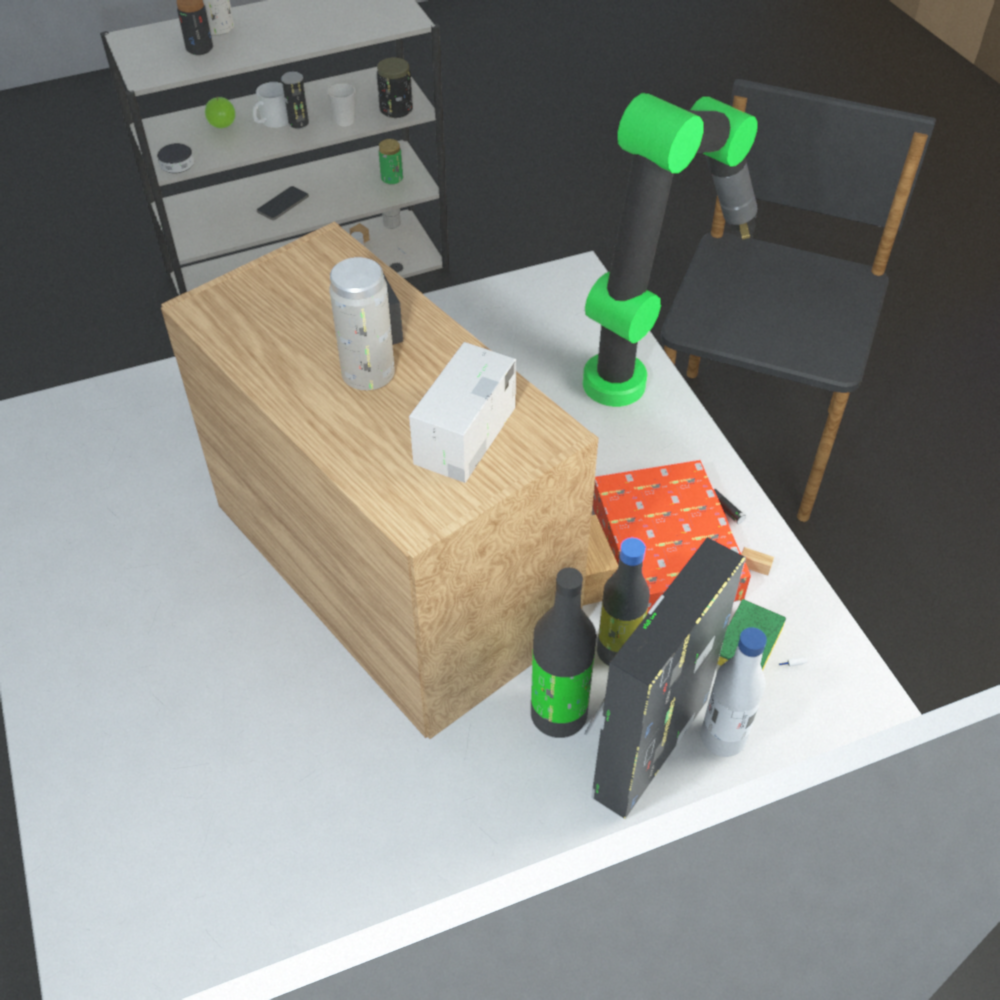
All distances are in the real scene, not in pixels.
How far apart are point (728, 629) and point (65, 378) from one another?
85.58 inches

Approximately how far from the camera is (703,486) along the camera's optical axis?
1710 millimetres

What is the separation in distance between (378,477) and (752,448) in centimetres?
183.8

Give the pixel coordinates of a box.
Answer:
(664,675)

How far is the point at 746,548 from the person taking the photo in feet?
5.51

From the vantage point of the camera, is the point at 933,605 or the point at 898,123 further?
the point at 933,605

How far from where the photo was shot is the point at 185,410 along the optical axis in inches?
74.48

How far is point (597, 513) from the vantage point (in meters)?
1.73

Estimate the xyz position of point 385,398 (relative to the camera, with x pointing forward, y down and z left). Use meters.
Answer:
(1.360, -0.119, 0.134)

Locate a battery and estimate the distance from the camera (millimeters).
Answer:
(730,508), 1737 millimeters

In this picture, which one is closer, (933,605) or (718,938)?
(718,938)

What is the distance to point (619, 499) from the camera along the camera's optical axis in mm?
1694

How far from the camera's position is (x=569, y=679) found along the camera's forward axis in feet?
4.59

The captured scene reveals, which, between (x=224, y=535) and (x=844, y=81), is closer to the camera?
(x=224, y=535)

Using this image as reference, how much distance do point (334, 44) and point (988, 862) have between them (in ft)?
7.62

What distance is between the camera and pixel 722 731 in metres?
1.45

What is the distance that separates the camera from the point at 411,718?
1.51m

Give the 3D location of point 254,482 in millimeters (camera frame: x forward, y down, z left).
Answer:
(1533, -23, 324)

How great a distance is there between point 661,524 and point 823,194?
4.141 ft
